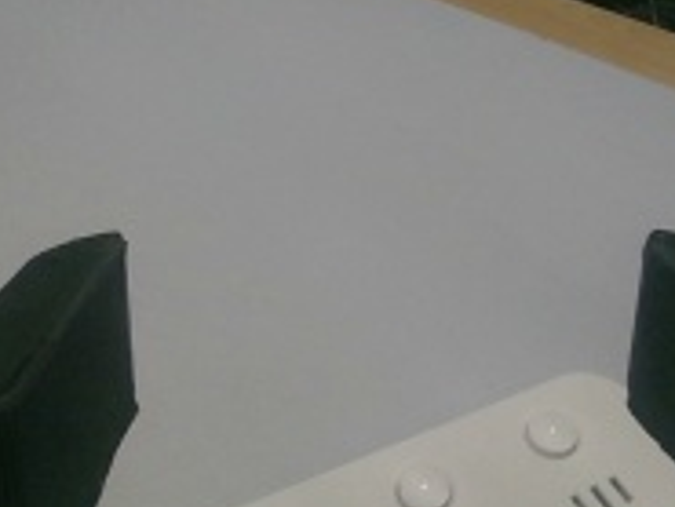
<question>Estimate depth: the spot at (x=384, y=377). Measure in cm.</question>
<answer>Looks like 28.4 centimetres.</answer>
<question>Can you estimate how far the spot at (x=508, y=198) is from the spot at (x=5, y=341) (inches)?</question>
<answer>The distance is about 12.2 inches.</answer>
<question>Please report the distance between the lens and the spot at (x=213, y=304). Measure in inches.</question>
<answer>Depth: 12.2 inches.</answer>
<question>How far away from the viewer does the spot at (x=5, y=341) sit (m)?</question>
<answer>0.073 metres.</answer>
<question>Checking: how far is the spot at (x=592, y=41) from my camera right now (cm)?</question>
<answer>About 50.0 centimetres from the camera.</answer>
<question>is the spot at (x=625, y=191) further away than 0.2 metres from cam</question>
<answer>Yep.</answer>
